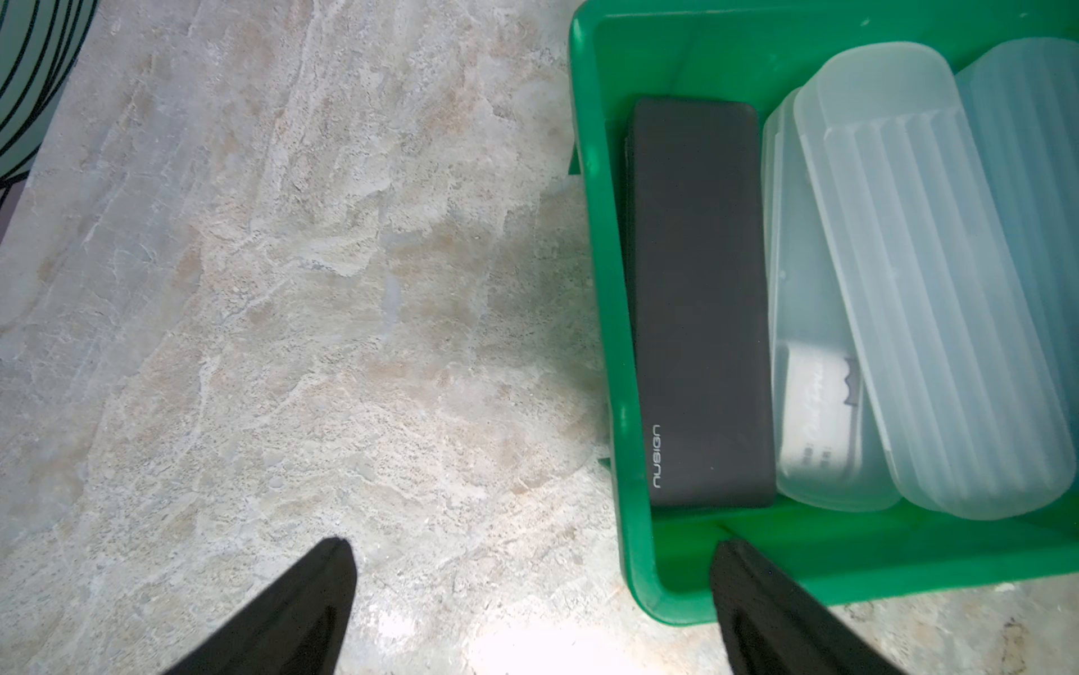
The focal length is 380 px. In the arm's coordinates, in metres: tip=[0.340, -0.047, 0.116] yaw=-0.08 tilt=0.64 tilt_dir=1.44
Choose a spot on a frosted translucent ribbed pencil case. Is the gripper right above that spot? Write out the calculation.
Frosted translucent ribbed pencil case: pixel (964, 399)
Going straight down, the gripper lands at: (526, 477)
Error right in the picture ~ 0.213 m
Error up in the picture ~ 0.036 m
Picture right, in the arm's axes = (cos(yaw), sin(yaw)) = (cos(-0.08), sin(-0.08)) = (0.997, -0.080)
Picture up, in the arm's axes = (-sin(yaw), cos(yaw)) = (0.080, 0.997)
Move = error right * picture right + error up * picture up = 0.213 * (0.997, -0.080) + 0.036 * (0.080, 0.997) = (0.215, 0.019) m
Goal = tip + move = (0.340, -0.047) + (0.215, 0.019) = (0.555, -0.028) m
Distance to move = sqrt(0.215**2 + 0.019**2) = 0.216 m
Lined up (within 0.02 m)? 0.216 >= 0.02, so no
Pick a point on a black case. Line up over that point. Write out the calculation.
Black case: pixel (694, 219)
Going straight down, the gripper lands at: (526, 477)
Error right in the picture ~ 0.087 m
Error up in the picture ~ 0.122 m
Picture right, in the arm's axes = (cos(yaw), sin(yaw)) = (cos(-0.08), sin(-0.08)) = (0.997, -0.080)
Picture up, in the arm's axes = (-sin(yaw), cos(yaw)) = (0.080, 0.997)
Move = error right * picture right + error up * picture up = 0.087 * (0.997, -0.080) + 0.122 * (0.080, 0.997) = (0.096, 0.115) m
Goal = tip + move = (0.340, -0.047) + (0.096, 0.115) = (0.436, 0.068) m
Distance to move = sqrt(0.096**2 + 0.115**2) = 0.150 m
Lined up before the move (within 0.02 m)? 0.150 >= 0.02, so no
